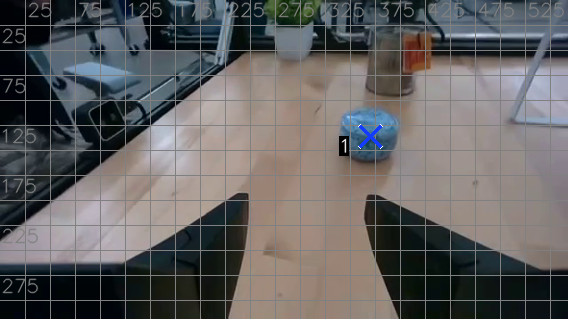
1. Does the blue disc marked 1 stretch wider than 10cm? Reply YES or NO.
NO
